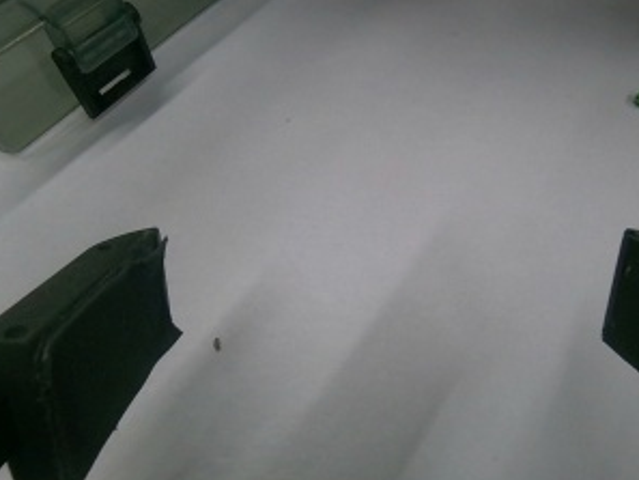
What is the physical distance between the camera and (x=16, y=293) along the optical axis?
0.13m

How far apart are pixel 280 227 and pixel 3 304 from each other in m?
0.08

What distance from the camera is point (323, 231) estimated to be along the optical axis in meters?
0.14

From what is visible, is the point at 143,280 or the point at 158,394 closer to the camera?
the point at 143,280

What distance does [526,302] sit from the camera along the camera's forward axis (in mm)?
133

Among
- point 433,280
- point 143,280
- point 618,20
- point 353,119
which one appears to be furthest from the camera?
point 618,20

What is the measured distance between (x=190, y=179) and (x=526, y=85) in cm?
12.6

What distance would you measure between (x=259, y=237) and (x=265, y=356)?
0.04 m

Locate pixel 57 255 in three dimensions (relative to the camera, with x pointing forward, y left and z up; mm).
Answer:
(131, 72, -4)

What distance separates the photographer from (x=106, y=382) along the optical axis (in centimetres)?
6.7

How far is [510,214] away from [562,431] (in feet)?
0.21

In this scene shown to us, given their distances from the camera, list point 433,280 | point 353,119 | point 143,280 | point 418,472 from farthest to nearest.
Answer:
point 353,119, point 433,280, point 418,472, point 143,280

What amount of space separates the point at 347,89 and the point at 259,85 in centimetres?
3.1

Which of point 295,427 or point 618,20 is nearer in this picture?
point 295,427

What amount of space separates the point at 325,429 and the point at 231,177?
78 mm

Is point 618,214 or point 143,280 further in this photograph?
point 618,214

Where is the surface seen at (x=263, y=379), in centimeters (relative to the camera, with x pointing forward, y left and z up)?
(11.9, 1.4, -3.6)

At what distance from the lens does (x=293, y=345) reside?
0.406 ft

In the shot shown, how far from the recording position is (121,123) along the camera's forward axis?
0.15 meters

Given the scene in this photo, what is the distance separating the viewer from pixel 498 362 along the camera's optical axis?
0.409ft

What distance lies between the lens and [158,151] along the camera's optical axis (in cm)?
14.8

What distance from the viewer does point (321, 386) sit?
12.0 centimetres

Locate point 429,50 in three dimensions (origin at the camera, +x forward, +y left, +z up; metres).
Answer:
(0.176, -0.042, 0.072)
